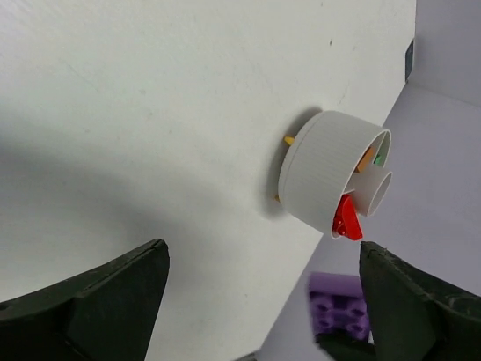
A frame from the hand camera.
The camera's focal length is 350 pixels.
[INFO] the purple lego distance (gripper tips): 0.048m.
